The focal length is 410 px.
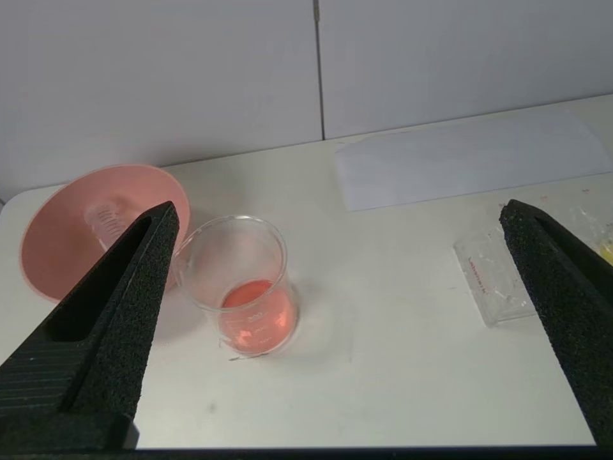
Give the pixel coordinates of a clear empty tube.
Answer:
(105, 218)

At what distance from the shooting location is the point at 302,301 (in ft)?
1.282

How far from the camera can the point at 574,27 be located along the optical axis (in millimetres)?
428

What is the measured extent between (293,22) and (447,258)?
0.878ft

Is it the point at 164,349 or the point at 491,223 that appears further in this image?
the point at 491,223

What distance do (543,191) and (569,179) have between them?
3.5 cm

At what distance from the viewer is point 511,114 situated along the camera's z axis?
19.81 inches

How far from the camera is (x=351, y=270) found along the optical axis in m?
0.404

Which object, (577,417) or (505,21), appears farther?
(505,21)

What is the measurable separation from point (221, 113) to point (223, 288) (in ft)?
0.631

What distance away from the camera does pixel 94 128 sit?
44.1cm

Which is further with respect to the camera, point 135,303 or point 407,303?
point 407,303

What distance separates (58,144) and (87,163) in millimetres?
36

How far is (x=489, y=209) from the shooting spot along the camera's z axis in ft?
1.409

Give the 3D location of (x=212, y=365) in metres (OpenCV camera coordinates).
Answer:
(-0.083, 0.119, 0.363)

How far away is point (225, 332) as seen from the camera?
0.325 m

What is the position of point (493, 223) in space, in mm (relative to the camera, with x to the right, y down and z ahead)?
(193, -6, 420)

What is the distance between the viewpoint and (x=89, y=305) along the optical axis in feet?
0.272
